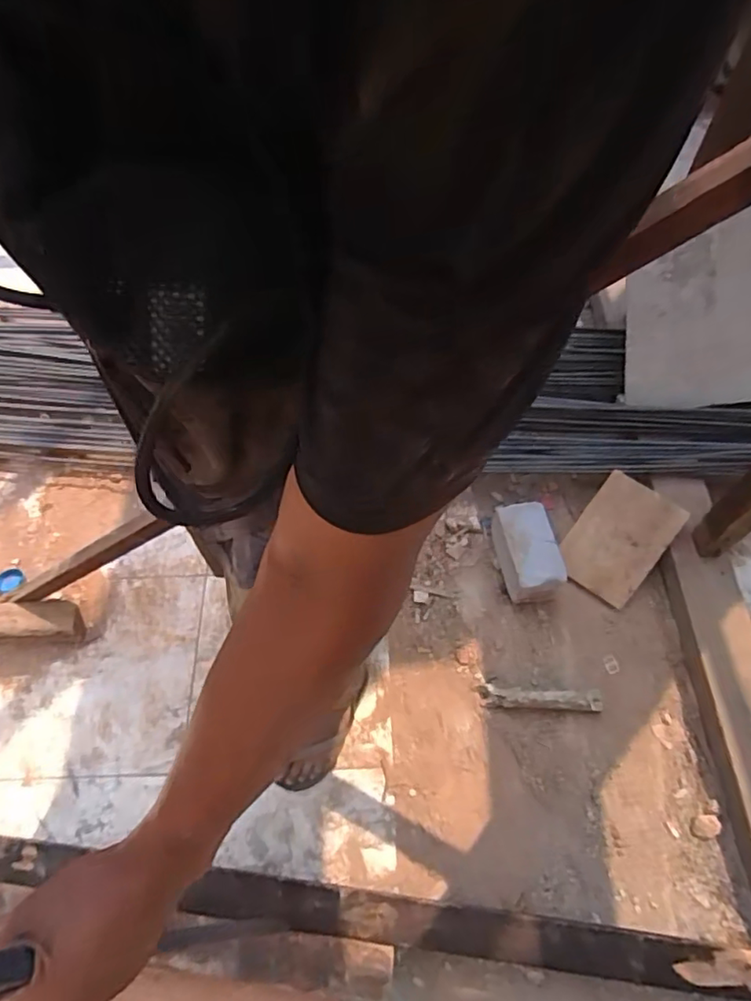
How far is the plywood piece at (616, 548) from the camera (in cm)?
124.2
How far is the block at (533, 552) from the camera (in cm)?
123.6
